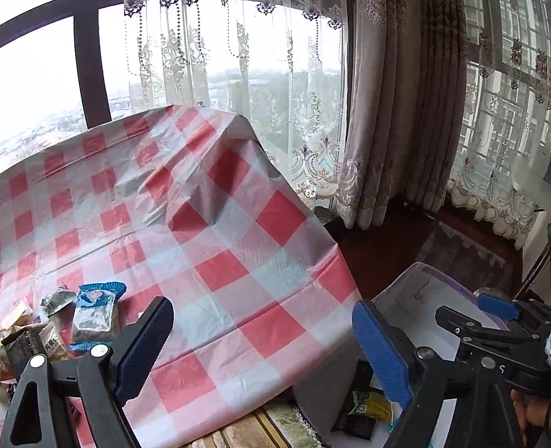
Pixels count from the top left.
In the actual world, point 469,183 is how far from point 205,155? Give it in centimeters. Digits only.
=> 166.3
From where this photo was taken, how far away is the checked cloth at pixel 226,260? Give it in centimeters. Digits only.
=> 33.6
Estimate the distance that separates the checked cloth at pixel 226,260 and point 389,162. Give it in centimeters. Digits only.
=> 100.0
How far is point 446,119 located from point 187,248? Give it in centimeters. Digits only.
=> 146.7
